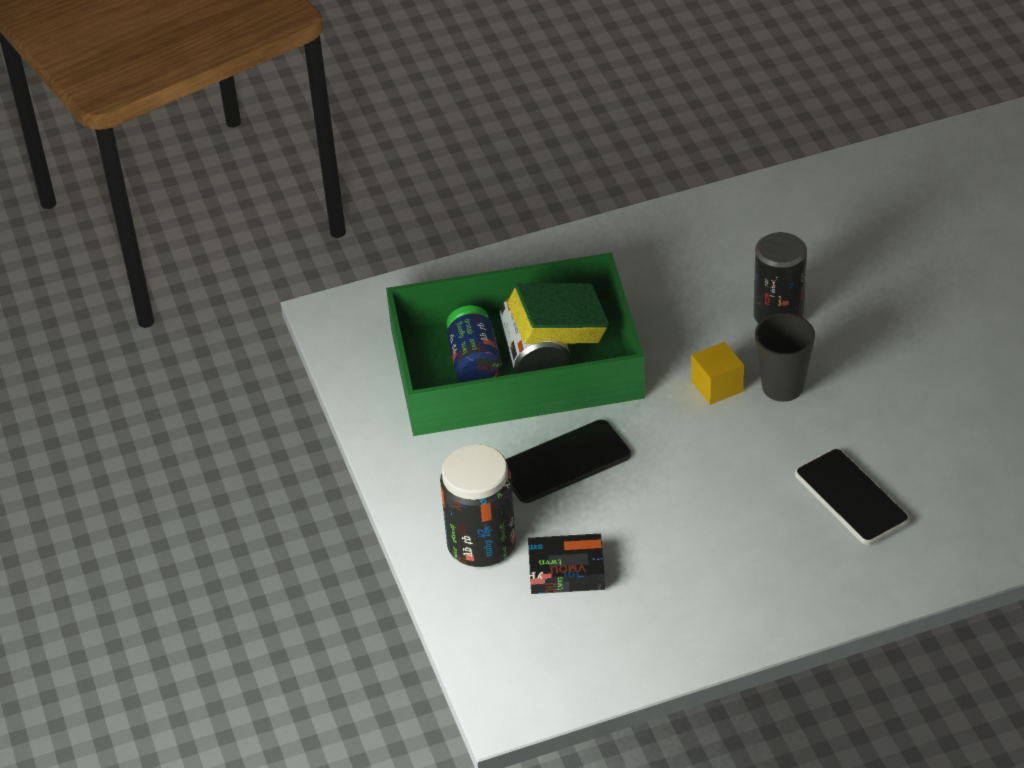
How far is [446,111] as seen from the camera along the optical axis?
447.7 centimetres

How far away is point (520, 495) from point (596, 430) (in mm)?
143

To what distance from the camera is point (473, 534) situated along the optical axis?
286.0cm

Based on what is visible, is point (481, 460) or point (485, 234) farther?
point (485, 234)

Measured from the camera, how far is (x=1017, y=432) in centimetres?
302.0

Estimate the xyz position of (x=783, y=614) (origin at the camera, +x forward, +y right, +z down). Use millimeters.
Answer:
(2835, 318, 270)

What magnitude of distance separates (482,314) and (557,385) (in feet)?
0.532

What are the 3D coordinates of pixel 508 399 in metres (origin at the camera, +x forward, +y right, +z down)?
(3.051, -0.004, 0.020)

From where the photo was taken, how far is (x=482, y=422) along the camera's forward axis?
307.2cm

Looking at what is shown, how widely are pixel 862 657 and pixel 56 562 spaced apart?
1240 millimetres

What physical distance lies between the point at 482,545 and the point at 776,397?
455mm

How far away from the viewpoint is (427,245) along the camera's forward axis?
4.220m

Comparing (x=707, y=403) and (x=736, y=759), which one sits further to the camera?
(x=736, y=759)

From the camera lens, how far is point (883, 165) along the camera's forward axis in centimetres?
338.9

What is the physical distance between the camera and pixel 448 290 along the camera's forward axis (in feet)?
10.392

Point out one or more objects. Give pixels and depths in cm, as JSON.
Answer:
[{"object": "can", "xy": [779, 275], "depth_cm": 309.1}, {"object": "block", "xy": [717, 373], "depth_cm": 305.0}]

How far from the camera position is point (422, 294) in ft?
10.381

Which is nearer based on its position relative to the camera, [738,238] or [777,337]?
[777,337]
